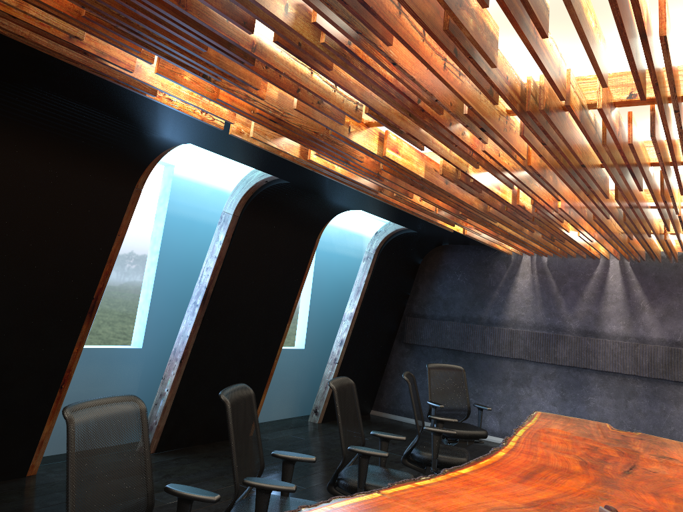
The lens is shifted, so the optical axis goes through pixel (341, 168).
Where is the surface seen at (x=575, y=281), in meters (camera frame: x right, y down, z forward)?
(3.66, 1.77, 9.12)

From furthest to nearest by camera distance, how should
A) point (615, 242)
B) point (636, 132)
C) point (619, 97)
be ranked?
1. point (615, 242)
2. point (636, 132)
3. point (619, 97)

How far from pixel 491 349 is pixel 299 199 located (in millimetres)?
4615

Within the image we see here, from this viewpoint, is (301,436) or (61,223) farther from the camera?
(301,436)

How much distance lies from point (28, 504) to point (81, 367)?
1.74 m

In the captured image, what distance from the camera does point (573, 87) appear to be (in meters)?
3.12

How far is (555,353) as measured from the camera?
899 centimetres

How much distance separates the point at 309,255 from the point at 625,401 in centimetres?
502

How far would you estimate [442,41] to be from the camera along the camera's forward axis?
2505 millimetres

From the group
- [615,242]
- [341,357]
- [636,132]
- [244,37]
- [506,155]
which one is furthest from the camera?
[341,357]

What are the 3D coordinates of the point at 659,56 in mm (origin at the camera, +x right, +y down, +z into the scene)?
(1514, -533, 2786)

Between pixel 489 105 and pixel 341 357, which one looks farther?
pixel 341 357

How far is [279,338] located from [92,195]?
3.58 metres

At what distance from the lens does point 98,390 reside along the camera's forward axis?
640cm

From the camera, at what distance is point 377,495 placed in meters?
3.15

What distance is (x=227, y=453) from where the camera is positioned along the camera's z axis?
6739 millimetres

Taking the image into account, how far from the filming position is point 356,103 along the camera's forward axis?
11.9 ft

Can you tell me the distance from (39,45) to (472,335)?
27.6 ft

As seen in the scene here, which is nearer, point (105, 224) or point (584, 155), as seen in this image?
point (584, 155)

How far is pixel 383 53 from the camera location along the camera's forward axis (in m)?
2.65

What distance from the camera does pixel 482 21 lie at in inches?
99.2

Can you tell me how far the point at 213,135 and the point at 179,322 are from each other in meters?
3.52

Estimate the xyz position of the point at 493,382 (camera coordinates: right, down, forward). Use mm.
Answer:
(2435, 3437, 9387)
